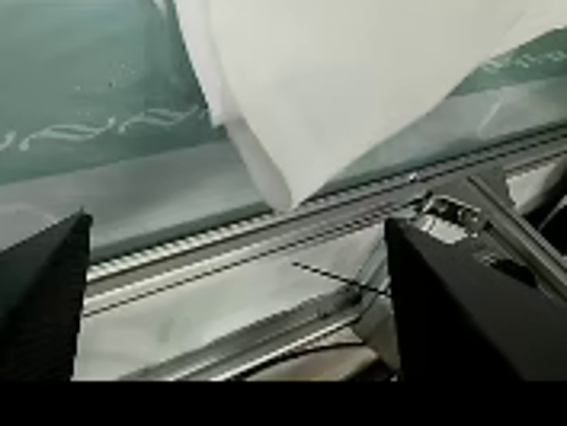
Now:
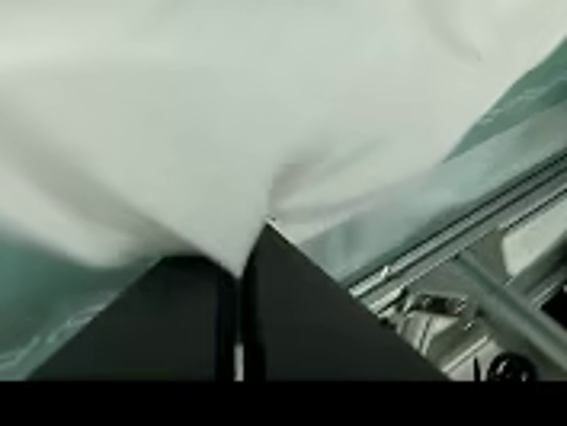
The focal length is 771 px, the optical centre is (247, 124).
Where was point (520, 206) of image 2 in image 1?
[518, 157]
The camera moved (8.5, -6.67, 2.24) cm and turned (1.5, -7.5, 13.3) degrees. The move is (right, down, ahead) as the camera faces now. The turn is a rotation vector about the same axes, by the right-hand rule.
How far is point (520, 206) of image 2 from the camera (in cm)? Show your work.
Same point in image 1: (518, 157)
Lens distortion: small
Without the rotation = (518, 157) rotated by (-1.5, 7.5, -13.3) degrees = (640, 100)
Disparity in x = 640 - 520 = 120 px
Pixels from centre = 640 - 247 = 393 px
Depth = (focal length * move right - pixels from centre * move ahead) / disparity = (771 * 8.5 - 393 * 2.24) / 120 = (6553.5 - 880.32) / 120 = 5673.18 / 120 = 47.3 cm
